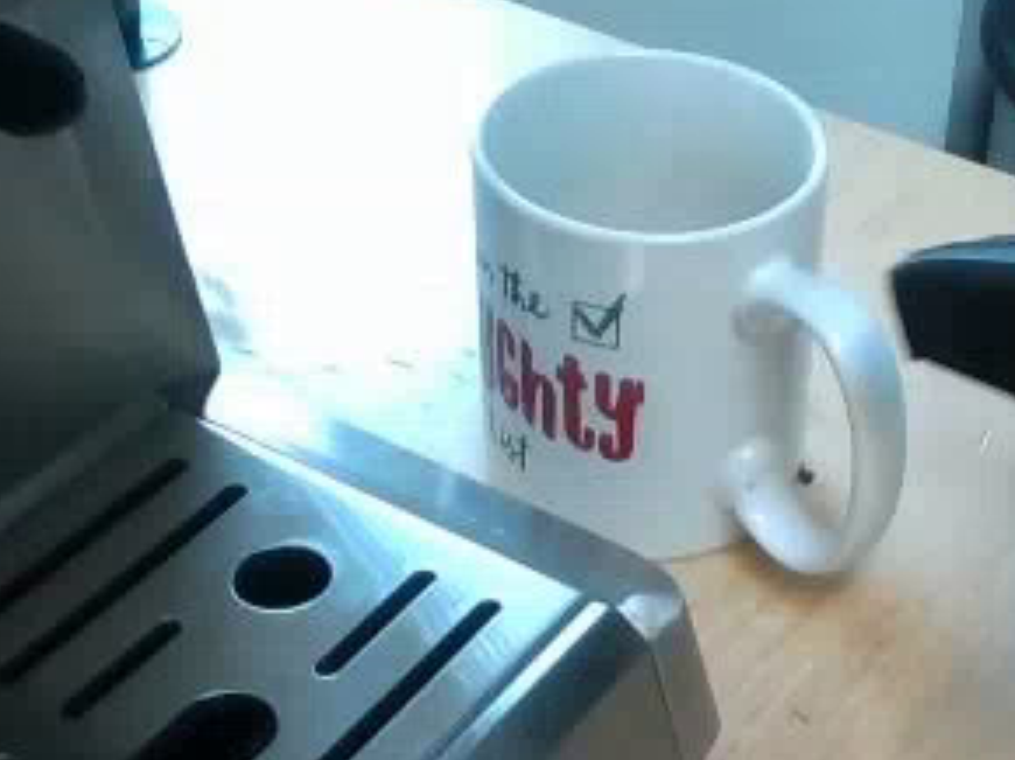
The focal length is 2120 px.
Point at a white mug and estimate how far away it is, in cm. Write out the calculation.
Location: (649, 183)
Endpoints: (680, 54), (699, 551)
Apparent size = sqrt((699 - 680)**2 + (551 - 54)**2) = 497 px
Actual size ~ 11.9 cm
Depth = focal length * actual size / apparent size = 2120 * 11.9 / 497 = 50.8 cm
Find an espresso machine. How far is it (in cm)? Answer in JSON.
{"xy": [134, 726], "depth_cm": 38.8}
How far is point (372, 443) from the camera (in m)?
0.459
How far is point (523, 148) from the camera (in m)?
0.486
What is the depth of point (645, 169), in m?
0.517
